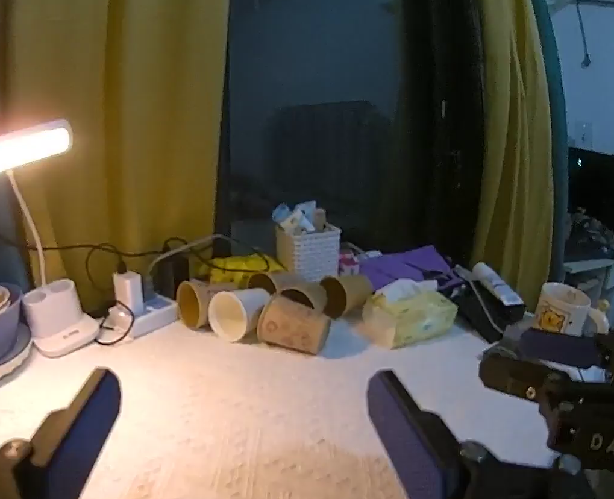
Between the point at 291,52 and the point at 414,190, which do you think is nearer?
the point at 291,52

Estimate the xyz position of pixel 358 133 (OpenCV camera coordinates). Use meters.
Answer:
(0.170, -0.361, 1.112)

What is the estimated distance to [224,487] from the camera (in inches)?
10.47

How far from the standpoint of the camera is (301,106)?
0.97 metres

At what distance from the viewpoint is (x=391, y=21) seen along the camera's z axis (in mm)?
1102

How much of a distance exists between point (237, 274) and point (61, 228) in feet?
0.99

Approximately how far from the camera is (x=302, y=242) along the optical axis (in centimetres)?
65.4

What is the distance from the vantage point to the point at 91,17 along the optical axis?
0.41 meters

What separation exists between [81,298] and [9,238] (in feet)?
0.52

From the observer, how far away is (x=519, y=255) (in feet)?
3.57

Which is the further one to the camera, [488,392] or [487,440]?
[488,392]

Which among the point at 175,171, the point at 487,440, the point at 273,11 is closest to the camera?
the point at 487,440

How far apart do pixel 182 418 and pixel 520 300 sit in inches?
22.54

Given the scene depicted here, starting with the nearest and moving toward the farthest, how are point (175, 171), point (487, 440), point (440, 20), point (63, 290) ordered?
point (487, 440)
point (63, 290)
point (175, 171)
point (440, 20)

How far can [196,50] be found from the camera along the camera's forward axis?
0.49m

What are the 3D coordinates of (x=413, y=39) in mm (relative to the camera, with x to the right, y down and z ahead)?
(410, -746, 1132)

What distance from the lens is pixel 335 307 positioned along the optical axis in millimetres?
590

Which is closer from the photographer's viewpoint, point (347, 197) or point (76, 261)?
point (76, 261)

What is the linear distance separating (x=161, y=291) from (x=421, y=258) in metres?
0.52

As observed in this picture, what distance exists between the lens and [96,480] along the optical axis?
0.784 ft

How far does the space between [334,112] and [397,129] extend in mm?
301

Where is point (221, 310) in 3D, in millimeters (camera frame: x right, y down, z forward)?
(-122, 88, 515)

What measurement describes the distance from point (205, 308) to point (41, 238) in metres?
0.27
